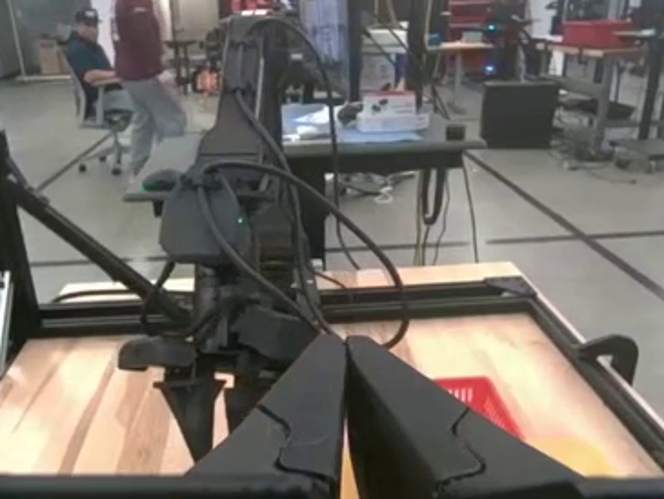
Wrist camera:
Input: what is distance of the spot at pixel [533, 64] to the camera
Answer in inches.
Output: 170.8 in
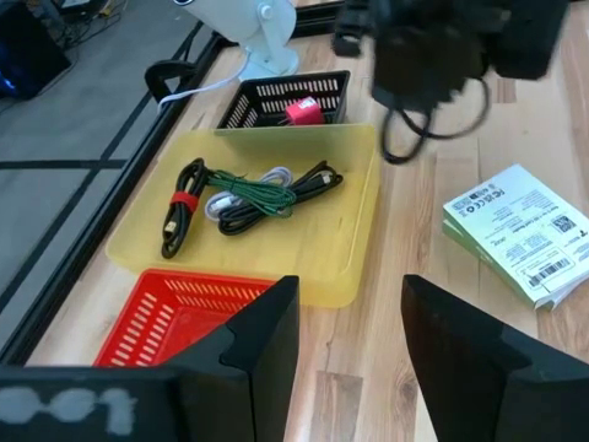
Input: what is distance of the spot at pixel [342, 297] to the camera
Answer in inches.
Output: 13.8 in
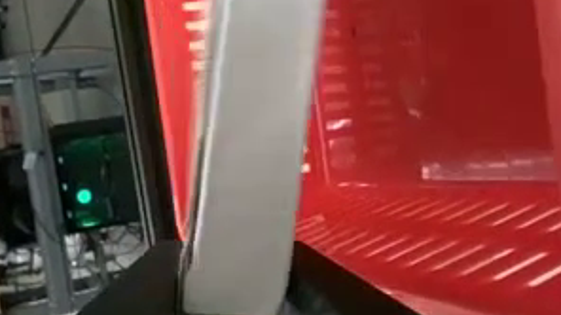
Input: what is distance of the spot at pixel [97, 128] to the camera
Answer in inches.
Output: 98.7 in
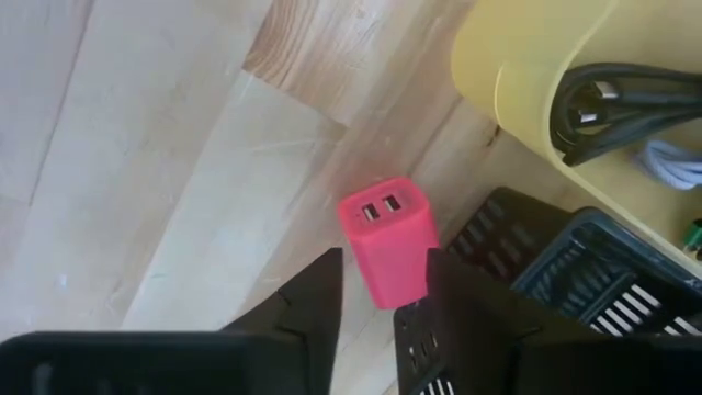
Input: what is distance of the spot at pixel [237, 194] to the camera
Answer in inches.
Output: 5.6 in
